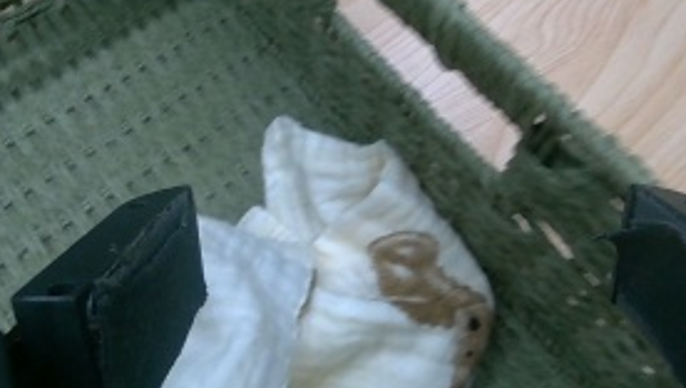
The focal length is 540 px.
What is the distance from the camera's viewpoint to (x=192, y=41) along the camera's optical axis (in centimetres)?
27.5

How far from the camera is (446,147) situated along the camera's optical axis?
0.173 m

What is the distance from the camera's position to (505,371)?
0.201 meters

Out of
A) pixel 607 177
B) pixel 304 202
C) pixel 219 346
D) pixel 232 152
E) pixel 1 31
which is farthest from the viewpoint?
pixel 1 31

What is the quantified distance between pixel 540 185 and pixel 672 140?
152 millimetres

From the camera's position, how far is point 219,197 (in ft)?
0.788

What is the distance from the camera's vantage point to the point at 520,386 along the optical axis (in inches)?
7.81

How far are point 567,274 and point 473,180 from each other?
0.040m

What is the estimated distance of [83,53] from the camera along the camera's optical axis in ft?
0.901

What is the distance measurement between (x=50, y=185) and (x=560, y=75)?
0.802 feet

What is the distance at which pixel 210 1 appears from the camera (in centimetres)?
28.4

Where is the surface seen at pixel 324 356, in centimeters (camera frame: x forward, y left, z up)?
(17.9, 0.6, -5.5)

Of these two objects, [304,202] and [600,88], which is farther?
[600,88]

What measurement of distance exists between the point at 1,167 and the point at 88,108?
46 mm

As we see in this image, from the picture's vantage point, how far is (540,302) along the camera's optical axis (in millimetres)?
184

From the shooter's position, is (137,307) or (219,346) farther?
(219,346)

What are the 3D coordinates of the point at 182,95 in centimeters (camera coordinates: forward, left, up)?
(26.3, 7.6, 4.6)

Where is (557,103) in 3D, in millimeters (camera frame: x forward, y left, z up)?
(119, -48, 20)

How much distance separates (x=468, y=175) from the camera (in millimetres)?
171

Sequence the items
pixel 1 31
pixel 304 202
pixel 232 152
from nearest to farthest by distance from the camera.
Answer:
pixel 304 202 → pixel 232 152 → pixel 1 31

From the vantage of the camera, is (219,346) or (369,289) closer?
(219,346)

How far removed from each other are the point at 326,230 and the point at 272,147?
51mm

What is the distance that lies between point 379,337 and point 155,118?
151mm
